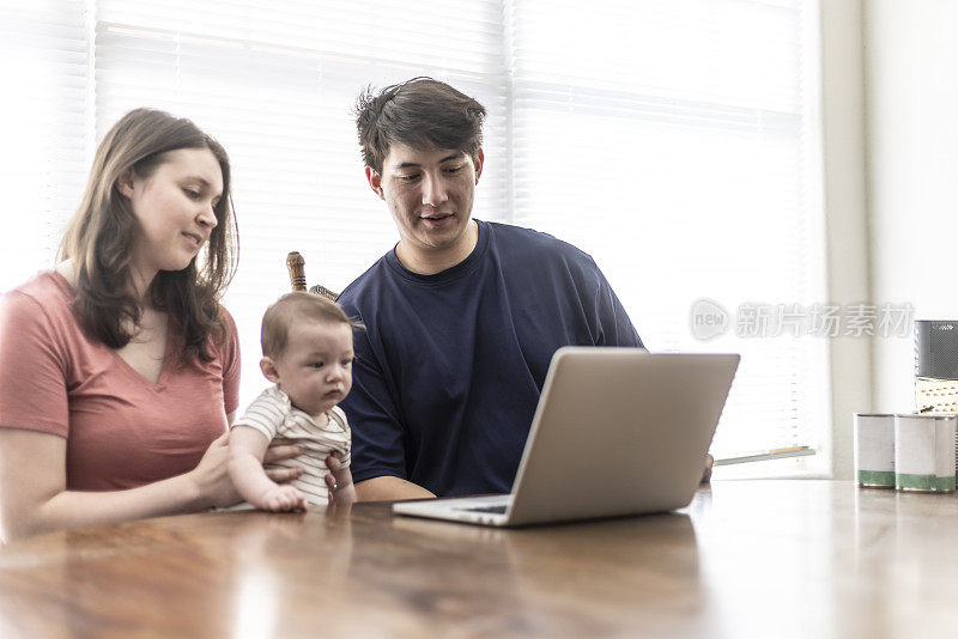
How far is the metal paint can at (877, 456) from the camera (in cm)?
160.6
